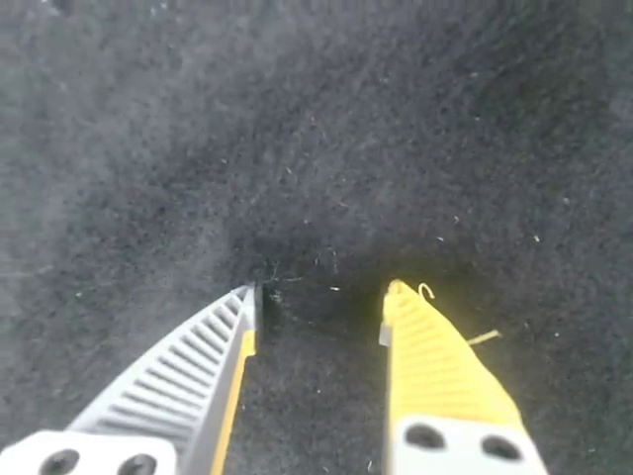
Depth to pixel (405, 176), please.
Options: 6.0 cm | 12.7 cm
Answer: 12.7 cm
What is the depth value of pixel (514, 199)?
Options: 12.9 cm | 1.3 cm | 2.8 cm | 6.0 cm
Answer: 12.9 cm
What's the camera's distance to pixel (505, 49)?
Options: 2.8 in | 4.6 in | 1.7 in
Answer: 4.6 in
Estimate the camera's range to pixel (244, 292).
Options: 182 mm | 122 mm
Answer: 122 mm
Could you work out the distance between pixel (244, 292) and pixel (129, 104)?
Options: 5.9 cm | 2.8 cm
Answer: 5.9 cm
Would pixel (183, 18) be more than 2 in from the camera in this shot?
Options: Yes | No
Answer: Yes
